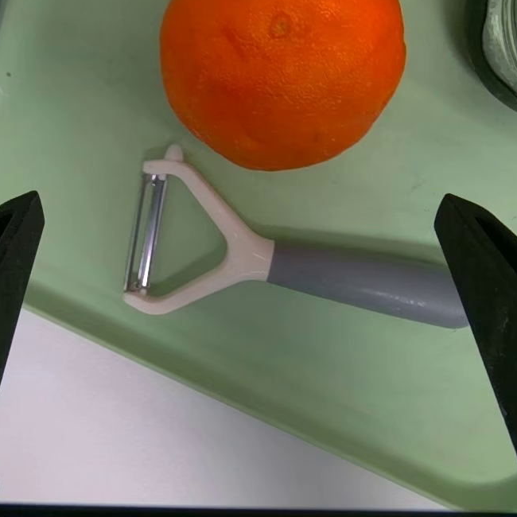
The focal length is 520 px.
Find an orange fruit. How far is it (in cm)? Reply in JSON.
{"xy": [281, 30], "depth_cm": 12.8}
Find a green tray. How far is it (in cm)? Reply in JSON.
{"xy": [359, 379], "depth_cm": 22.9}
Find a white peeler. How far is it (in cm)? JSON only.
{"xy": [391, 285], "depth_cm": 19.7}
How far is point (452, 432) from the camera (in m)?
0.231
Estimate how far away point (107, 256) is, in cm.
22.6
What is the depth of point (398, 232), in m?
0.211
